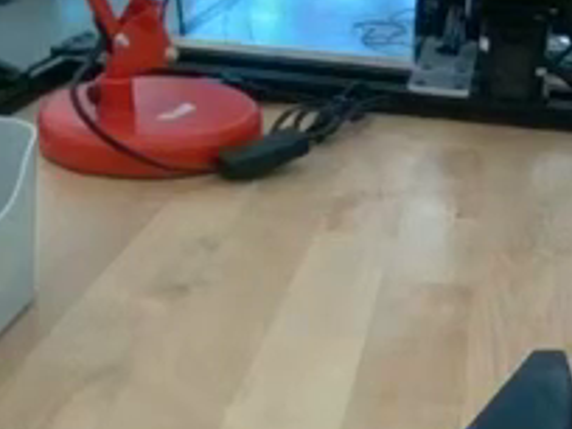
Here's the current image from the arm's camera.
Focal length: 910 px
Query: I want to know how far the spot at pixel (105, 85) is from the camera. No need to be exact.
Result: 25 inches or so.
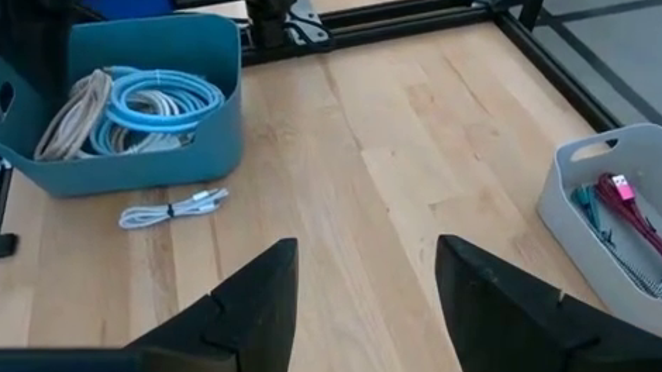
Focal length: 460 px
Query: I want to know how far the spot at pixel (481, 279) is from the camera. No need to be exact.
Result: 3 inches or so.
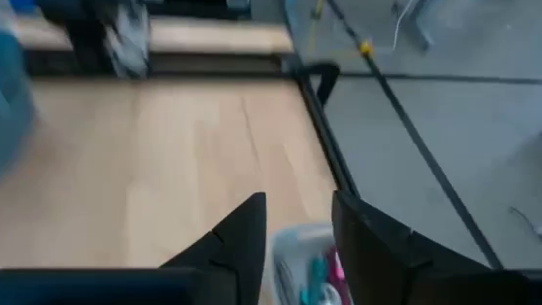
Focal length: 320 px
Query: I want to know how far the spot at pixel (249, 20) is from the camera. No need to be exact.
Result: 86 inches or so.
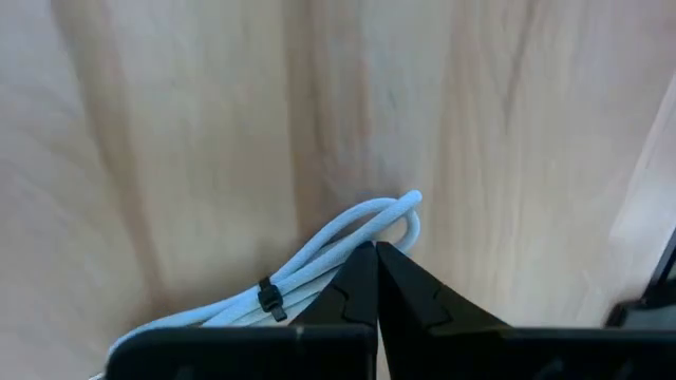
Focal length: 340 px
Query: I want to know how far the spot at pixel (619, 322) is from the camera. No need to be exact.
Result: 7 inches or so.
